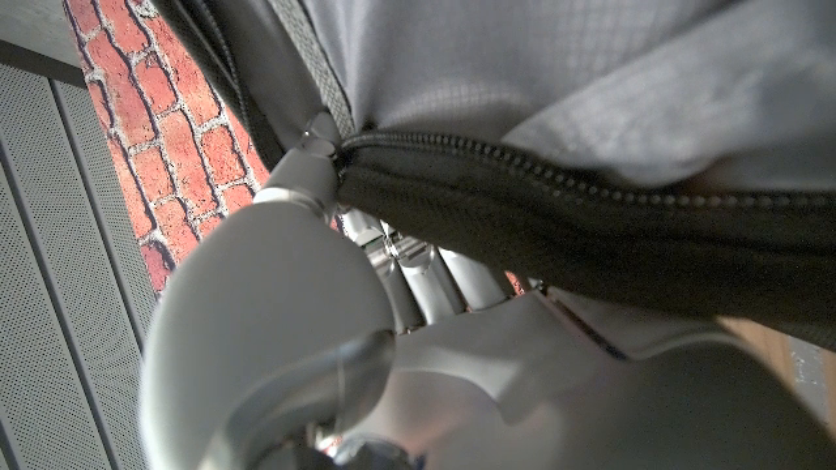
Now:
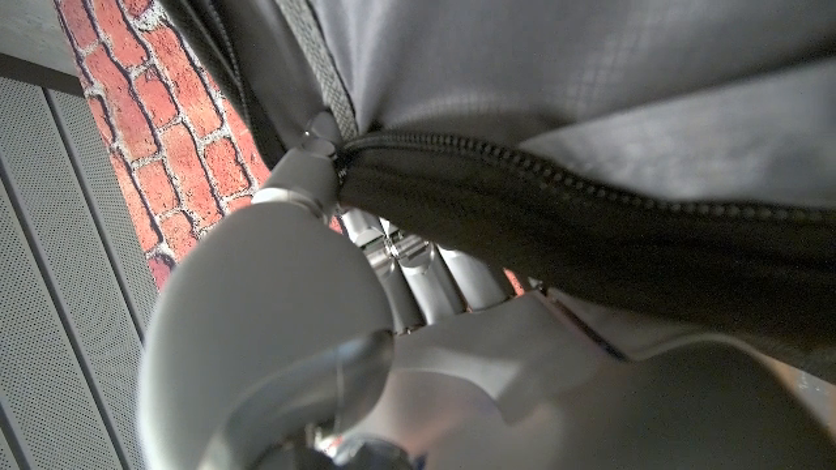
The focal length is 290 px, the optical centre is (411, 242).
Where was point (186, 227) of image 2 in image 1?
[180, 215]
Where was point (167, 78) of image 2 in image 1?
[167, 65]
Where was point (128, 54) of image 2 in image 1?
[129, 40]
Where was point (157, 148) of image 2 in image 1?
[154, 134]
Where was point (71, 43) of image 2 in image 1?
[73, 28]
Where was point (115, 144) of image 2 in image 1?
[113, 129]
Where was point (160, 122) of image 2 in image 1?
[158, 108]
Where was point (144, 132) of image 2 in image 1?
[142, 118]
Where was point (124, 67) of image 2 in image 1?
[125, 53]
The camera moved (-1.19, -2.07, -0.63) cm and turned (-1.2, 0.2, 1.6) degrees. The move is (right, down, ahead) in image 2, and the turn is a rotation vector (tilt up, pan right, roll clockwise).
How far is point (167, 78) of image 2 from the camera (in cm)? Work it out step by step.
Same point in image 1: (167, 65)
Lens distortion: small, but non-square pixels can throw off triangulation
Depth by eye ≈ 51.2 cm
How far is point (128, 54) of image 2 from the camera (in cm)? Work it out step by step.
Same point in image 1: (129, 40)
Lens distortion: small, but non-square pixels can throw off triangulation
Depth by eye ≈ 50.9 cm
